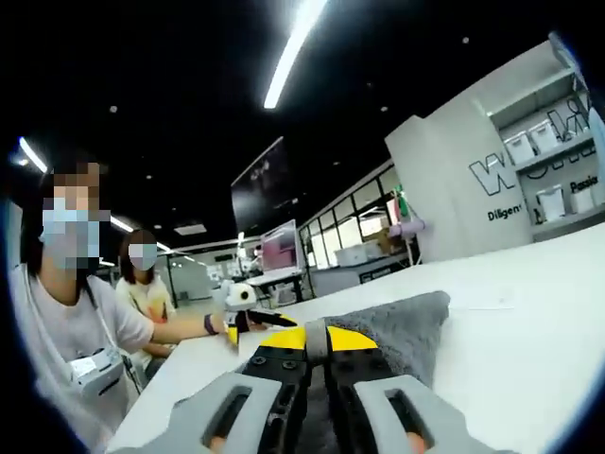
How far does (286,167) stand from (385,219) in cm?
361.2

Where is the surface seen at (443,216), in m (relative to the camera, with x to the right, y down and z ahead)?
(1.693, -0.275, 2.237)

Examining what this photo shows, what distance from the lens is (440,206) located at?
2.255m

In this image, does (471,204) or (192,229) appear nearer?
(471,204)

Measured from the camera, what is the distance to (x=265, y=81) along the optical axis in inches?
62.18

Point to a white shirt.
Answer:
(71, 331)

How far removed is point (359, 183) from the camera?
4564 millimetres

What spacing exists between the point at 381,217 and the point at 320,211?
7.852 feet

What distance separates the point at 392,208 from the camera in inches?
151.77

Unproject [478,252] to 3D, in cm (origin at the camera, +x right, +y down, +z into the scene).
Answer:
(206.0, 19.0, 189.5)

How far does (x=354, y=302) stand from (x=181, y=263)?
5839 mm

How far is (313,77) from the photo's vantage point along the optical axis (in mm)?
1657

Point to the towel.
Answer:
[402, 326]

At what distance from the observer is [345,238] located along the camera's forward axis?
5.402 meters

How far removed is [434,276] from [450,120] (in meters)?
2.562

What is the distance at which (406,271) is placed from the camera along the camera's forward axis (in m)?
0.962

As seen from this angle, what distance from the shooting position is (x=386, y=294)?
624 millimetres

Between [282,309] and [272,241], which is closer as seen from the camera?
[282,309]

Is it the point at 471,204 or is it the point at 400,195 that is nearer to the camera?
the point at 471,204
